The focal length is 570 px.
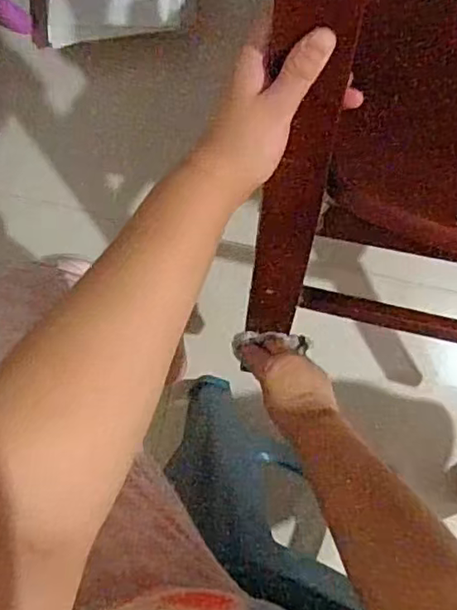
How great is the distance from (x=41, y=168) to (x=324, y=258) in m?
0.519

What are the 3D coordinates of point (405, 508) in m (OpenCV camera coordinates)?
(0.136, 0.155, 0.470)

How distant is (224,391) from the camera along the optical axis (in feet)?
3.119

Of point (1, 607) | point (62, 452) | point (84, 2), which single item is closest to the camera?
point (1, 607)

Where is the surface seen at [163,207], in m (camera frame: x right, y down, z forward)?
(-0.039, -0.059, 0.338)

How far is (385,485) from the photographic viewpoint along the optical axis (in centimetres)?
49.0

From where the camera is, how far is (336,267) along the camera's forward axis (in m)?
0.957

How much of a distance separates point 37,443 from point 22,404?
0.021 m

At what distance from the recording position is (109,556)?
0.398 m

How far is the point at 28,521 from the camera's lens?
264mm

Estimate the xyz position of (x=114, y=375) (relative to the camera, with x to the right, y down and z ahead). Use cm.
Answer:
(-6.1, 3.7, 31.0)

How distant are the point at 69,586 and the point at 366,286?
0.753 m

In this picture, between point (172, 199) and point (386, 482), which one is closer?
point (172, 199)

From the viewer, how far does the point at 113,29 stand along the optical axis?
84.0 cm

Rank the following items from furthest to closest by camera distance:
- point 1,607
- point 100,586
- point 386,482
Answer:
1. point 386,482
2. point 100,586
3. point 1,607

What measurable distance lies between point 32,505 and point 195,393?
66.7cm

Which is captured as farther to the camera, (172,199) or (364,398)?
(364,398)

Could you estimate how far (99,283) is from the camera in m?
0.326

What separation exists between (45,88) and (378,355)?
2.392 feet

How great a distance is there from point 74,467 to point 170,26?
29.57 inches

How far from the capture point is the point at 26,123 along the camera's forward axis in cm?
96.0

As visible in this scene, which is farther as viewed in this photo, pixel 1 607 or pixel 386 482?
pixel 386 482

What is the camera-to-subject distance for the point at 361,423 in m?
1.009
